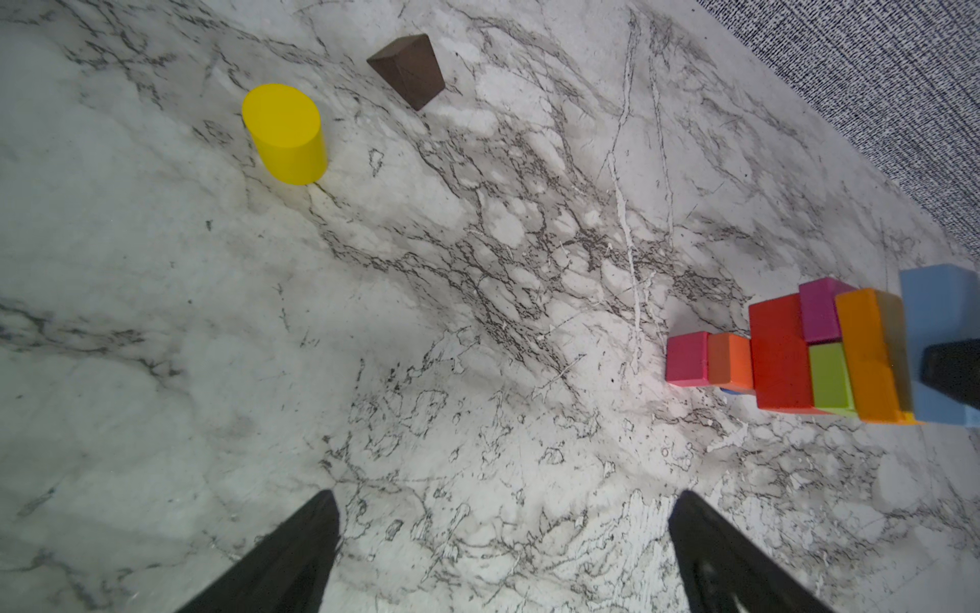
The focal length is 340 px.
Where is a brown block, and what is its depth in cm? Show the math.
Location: (409, 69)
Edge pixels: (391, 86), (432, 50)
Apparent size = √((432 − 391)² + (86 − 50)²) = 55 px
Actual size ≈ 3.2 cm
Distance = focal length × actual size / apparent size = 340 × 3.2 / 55 = 19.8 cm
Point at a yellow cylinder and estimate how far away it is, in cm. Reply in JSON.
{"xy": [284, 138], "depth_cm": 15.0}
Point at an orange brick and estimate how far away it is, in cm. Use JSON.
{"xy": [869, 360], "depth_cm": 15.7}
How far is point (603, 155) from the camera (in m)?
0.261
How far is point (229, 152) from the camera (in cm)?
16.8
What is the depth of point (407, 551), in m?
0.161
